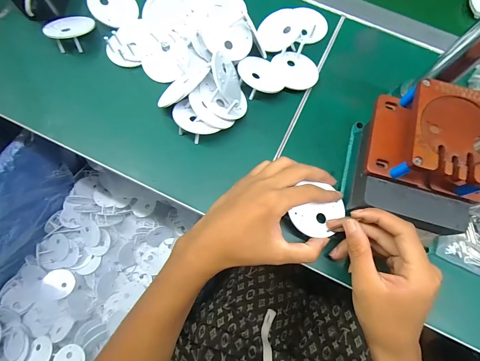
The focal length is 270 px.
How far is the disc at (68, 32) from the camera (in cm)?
37.4
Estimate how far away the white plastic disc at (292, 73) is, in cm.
35.8
